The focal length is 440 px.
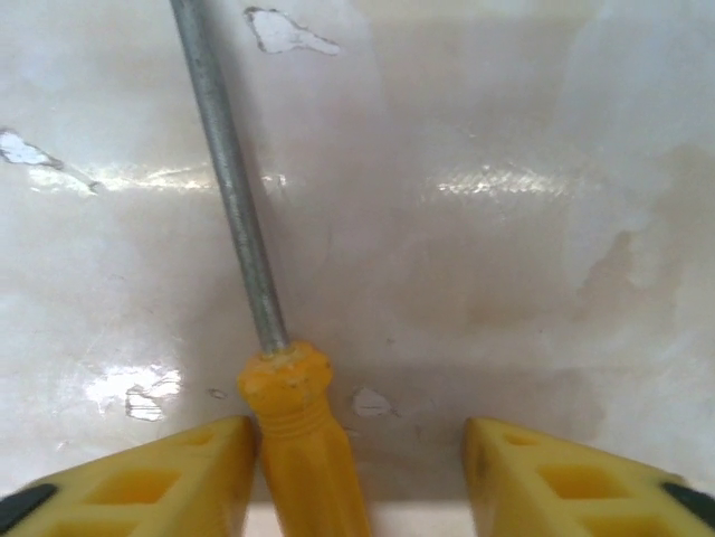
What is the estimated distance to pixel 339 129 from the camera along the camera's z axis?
8.0 cm

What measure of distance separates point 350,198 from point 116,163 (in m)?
0.044

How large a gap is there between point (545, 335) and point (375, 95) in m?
0.058

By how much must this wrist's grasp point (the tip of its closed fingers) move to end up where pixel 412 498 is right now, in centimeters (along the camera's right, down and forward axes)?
(1.2, 1.5, 0.5)

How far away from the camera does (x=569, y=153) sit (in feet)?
0.268

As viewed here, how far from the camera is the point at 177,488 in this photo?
6.3 cm

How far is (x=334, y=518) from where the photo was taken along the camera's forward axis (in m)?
0.086

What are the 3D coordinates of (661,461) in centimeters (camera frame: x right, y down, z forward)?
(6.8, 4.2, 9.7)

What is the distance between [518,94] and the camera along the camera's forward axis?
0.260 ft

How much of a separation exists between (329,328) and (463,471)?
1.75 inches

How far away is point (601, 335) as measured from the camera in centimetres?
9.0

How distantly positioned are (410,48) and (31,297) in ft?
0.287

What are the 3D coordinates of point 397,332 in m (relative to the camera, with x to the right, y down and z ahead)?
(0.008, 0.012, 0.089)

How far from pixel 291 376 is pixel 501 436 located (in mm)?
40

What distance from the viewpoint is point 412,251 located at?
86 mm

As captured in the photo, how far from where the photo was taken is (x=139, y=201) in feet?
0.273

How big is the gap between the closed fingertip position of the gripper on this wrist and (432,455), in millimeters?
17

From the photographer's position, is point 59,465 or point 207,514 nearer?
point 207,514

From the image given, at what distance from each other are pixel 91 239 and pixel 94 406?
0.036 meters

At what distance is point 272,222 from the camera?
0.084 meters

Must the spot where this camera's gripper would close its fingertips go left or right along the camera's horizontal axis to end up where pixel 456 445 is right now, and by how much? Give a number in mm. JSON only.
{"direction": "right", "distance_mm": 21}

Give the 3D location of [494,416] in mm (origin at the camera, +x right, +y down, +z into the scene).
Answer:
(29, 31, 94)

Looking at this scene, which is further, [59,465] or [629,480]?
[59,465]

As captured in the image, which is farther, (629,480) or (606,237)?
(606,237)
